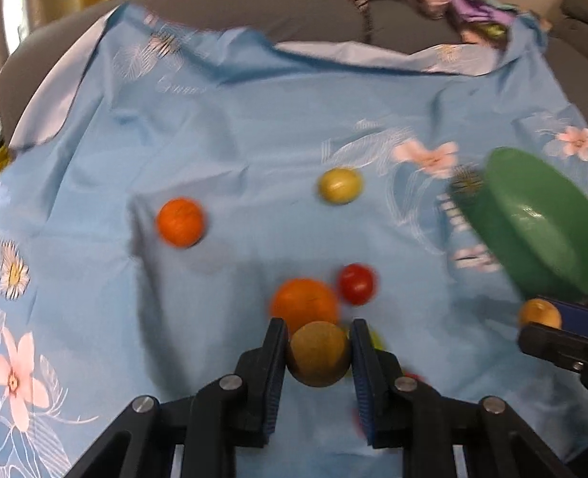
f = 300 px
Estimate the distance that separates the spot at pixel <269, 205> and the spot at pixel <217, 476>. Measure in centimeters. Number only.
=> 25.0
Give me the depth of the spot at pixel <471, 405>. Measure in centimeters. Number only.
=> 6.3
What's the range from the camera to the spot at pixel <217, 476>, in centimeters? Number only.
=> 4.5
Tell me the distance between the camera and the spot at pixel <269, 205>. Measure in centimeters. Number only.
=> 28.2
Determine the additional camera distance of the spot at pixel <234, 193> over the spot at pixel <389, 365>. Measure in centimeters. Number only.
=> 18.7
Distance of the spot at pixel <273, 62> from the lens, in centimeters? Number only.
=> 45.8
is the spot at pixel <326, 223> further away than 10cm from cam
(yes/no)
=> yes
